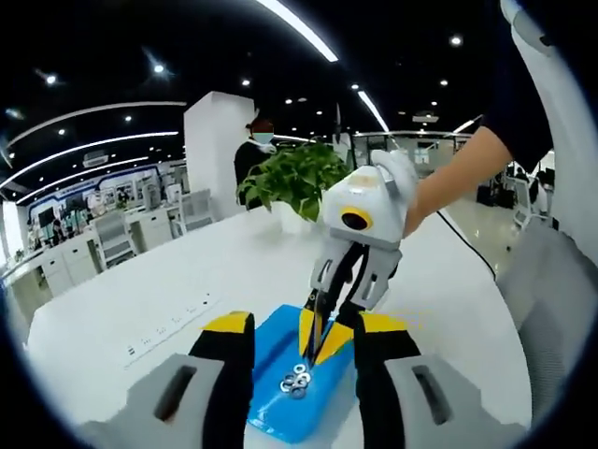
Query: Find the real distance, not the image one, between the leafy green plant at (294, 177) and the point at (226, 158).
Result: 289 cm.
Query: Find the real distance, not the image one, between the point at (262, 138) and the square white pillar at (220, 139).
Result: 180 cm.
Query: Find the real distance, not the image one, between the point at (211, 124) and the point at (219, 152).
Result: 51 cm.
